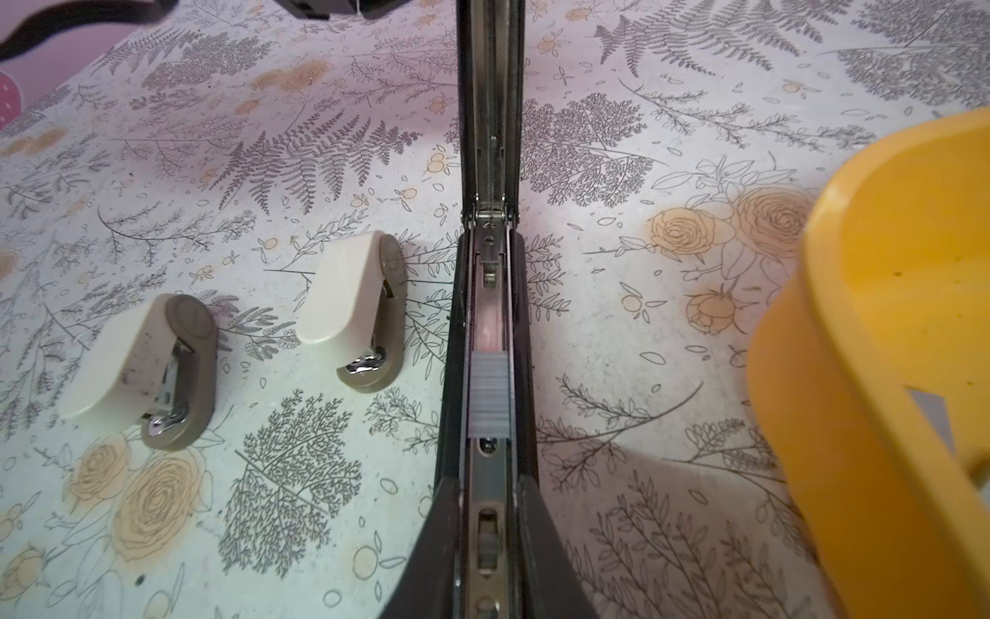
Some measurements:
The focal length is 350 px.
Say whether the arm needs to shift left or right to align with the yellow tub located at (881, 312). Hmm, right.
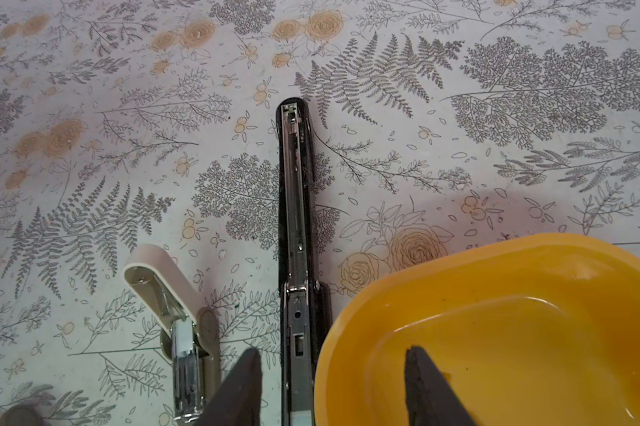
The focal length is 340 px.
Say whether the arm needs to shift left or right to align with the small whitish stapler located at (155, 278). Hmm, left.
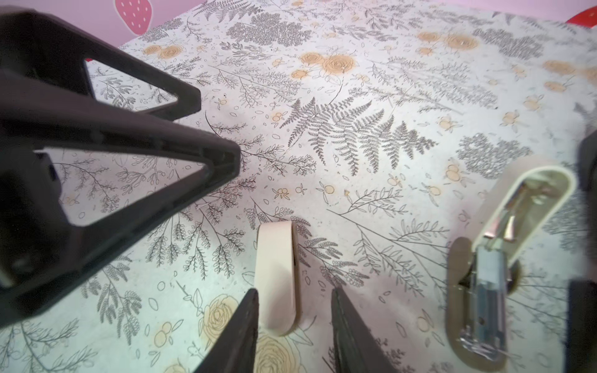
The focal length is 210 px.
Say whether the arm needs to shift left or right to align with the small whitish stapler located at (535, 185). Hmm, right.
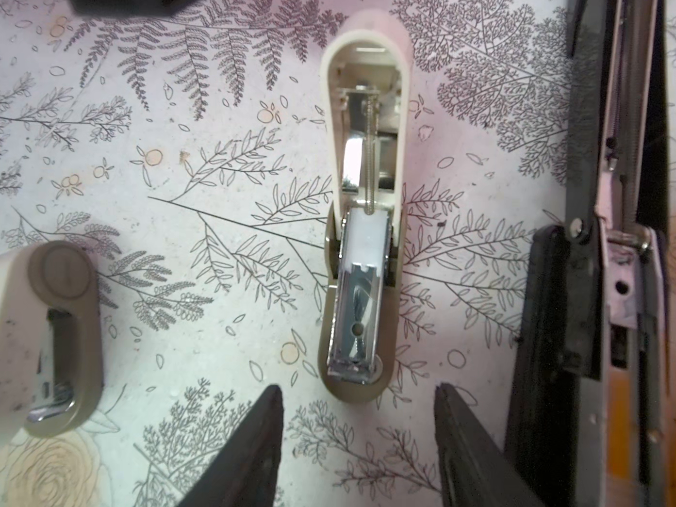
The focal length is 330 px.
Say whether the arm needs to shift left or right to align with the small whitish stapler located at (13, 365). Hmm, left.
